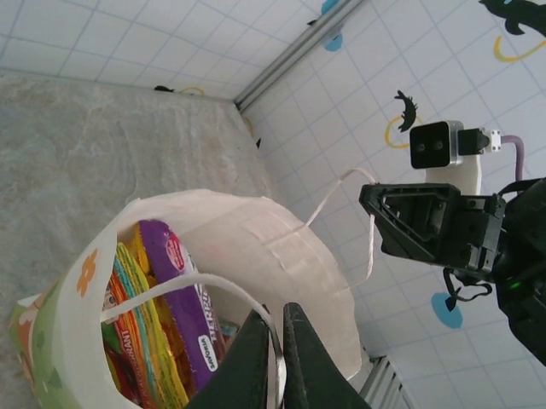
Find which of the point at x=124, y=130 and the point at x=365, y=257 lies farther from the camera.
The point at x=365, y=257
I'm wondering how far the point at x=59, y=176 is from the point at x=392, y=91.
62.7 centimetres
How far into the scene is the point at x=79, y=205, counting from the camera?
43.3 centimetres
What's the spatial distance between the point at x=79, y=205 and the point at x=124, y=130?
16.5 centimetres
